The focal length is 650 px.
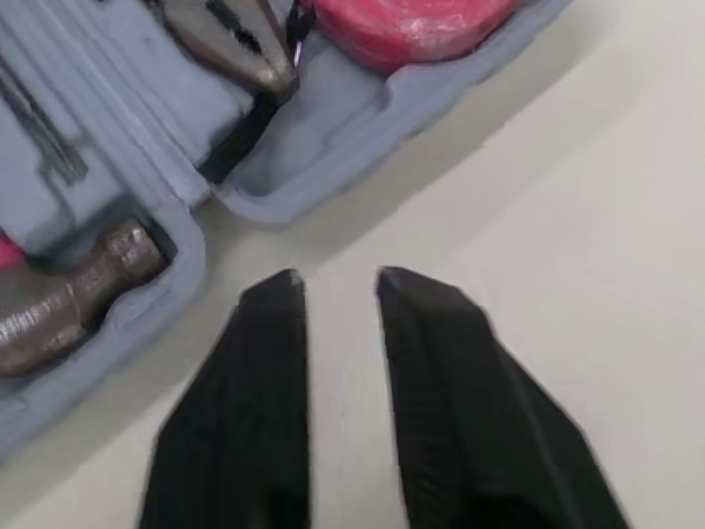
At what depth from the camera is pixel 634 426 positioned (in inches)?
6.57

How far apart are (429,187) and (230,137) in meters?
0.055

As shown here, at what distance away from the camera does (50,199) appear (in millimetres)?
159

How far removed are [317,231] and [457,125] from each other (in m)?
0.049

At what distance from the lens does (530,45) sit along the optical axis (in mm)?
186

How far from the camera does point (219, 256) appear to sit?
0.571 ft

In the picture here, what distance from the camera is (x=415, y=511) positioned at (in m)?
0.079

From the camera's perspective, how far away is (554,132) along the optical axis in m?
0.181

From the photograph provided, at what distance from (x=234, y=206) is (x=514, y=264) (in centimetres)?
7.4

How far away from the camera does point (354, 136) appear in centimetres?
16.1

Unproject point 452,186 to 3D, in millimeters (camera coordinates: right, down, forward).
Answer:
(26, -21, 177)

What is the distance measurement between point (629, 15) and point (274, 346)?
0.164 metres

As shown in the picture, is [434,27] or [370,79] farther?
[370,79]

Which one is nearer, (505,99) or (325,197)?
(325,197)

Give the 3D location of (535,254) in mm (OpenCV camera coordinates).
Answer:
(47, -3, 174)

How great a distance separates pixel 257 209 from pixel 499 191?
0.217 ft

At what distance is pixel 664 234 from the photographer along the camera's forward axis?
17.6 cm

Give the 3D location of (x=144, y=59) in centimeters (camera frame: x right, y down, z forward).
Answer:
(-5.5, -5.4, 16.5)

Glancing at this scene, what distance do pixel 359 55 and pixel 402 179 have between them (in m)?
0.035

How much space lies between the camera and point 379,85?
0.177 m

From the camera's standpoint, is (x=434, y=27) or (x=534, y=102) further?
(x=534, y=102)
